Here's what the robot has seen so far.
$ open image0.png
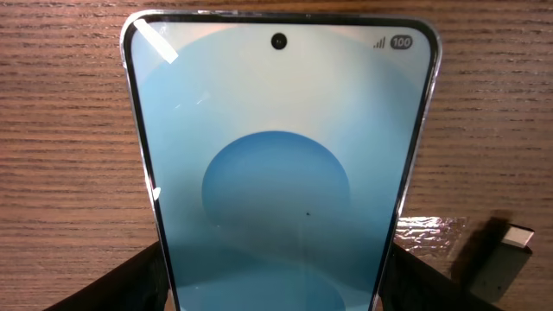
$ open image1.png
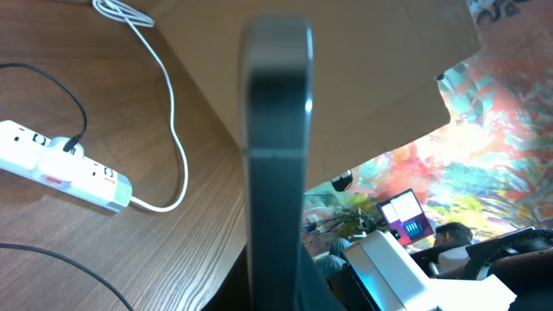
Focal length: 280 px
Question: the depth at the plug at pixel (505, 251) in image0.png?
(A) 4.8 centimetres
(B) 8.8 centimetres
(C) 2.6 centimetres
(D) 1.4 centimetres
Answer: B

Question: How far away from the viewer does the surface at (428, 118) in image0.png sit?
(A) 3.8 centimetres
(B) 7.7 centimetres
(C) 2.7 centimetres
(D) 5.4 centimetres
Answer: B

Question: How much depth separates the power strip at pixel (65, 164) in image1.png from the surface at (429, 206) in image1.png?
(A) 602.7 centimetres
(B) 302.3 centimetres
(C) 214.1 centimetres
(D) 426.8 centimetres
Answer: C

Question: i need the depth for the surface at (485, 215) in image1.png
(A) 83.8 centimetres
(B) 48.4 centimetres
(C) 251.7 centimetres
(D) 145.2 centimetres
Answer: C

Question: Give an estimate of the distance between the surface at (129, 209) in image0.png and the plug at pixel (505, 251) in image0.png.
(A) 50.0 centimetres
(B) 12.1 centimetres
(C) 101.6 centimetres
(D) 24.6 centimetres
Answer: B

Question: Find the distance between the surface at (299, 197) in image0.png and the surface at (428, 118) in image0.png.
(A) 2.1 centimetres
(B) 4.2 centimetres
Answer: B

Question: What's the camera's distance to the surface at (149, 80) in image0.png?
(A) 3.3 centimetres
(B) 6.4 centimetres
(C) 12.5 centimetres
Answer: B

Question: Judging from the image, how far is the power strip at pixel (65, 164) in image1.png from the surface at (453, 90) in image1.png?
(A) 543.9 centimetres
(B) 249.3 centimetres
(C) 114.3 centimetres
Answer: B

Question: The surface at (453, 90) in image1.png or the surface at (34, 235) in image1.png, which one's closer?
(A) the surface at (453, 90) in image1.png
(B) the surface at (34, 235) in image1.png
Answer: B

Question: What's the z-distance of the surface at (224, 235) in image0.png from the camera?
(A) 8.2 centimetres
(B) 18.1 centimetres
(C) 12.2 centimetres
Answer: A

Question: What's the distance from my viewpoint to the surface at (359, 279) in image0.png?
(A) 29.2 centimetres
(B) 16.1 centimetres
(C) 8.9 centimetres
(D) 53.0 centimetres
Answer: C

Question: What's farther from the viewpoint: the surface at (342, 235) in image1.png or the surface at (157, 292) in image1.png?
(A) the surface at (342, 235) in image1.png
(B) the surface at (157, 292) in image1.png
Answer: A

